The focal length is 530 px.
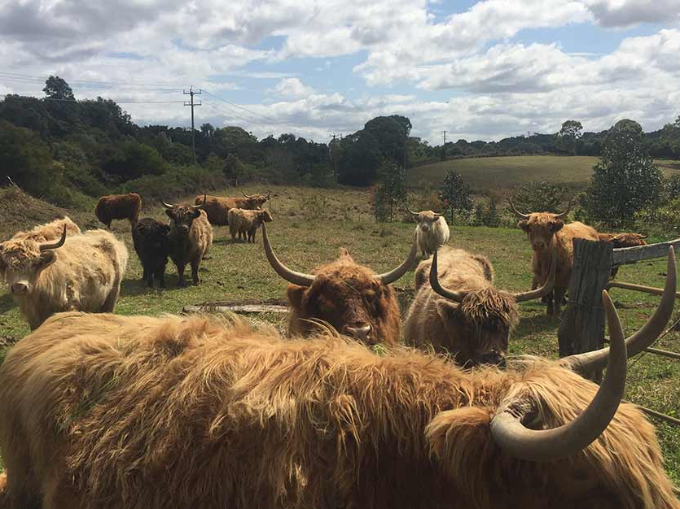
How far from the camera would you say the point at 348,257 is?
6.33 metres

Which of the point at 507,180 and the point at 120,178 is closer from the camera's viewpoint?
the point at 120,178

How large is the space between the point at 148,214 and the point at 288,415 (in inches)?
1264

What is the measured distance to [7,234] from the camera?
1809cm

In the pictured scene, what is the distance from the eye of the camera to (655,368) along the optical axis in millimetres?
7413

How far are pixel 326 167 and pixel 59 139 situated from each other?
102ft

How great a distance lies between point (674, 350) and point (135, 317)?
27.4 ft

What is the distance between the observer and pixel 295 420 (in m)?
2.08

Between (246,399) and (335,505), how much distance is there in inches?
21.1

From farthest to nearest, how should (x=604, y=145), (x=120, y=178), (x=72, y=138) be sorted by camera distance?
1. (x=72, y=138)
2. (x=120, y=178)
3. (x=604, y=145)

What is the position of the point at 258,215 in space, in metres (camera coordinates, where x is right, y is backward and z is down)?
(-3.83, -25.38, -1.88)

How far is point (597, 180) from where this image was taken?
28.7 meters

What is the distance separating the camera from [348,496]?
6.40 ft

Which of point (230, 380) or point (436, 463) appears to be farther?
point (230, 380)

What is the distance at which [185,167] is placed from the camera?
5182cm

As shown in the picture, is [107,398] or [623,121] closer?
[107,398]

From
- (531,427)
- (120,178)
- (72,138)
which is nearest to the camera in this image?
(531,427)

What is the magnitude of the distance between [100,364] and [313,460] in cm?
125

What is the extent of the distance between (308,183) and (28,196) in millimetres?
37547

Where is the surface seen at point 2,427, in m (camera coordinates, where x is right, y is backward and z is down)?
(-1.80, -2.94, 0.92)

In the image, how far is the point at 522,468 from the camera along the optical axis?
5.84ft

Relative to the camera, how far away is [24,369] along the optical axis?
292 cm

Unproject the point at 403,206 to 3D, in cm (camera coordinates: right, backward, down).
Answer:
(427, -3511, -324)
